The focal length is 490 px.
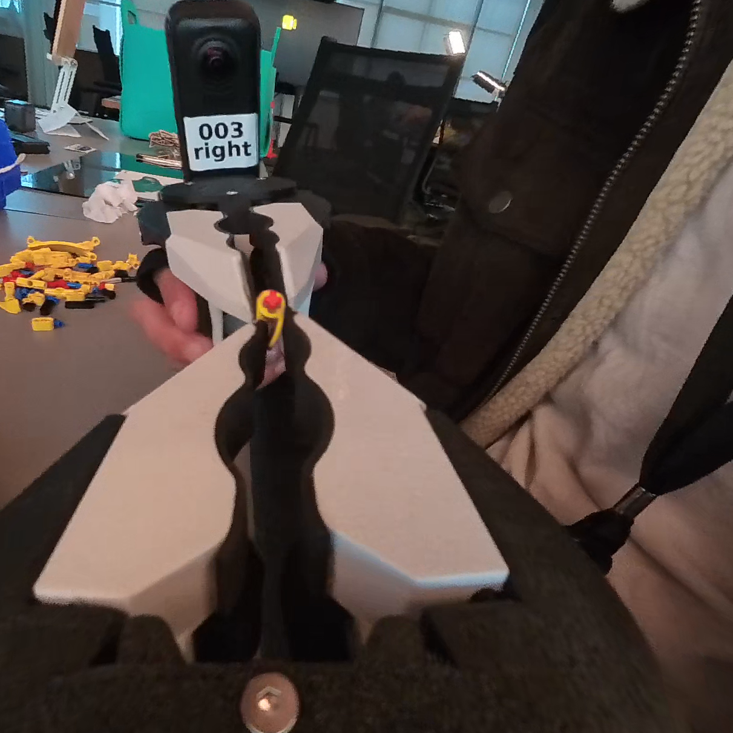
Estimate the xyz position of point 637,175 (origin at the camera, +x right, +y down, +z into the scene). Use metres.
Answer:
(0.120, -0.088, 0.251)

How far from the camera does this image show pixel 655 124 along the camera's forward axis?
23.8 cm

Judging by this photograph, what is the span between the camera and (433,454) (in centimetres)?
8.9

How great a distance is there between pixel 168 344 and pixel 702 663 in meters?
0.270

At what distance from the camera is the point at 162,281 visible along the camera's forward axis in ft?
0.706

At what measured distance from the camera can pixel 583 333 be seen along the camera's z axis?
29.5 centimetres

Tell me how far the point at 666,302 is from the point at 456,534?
0.770ft

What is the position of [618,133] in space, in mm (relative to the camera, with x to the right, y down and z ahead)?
(125, -121, 279)

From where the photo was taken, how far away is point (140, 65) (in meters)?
1.157

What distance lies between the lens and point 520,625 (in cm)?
6.5

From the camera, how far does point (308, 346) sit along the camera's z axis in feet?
0.385

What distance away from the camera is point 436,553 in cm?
7.2

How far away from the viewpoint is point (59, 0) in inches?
42.49

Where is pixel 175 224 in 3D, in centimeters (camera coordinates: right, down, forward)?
(-8.2, -6.0, 19.4)

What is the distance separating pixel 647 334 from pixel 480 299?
0.098 meters
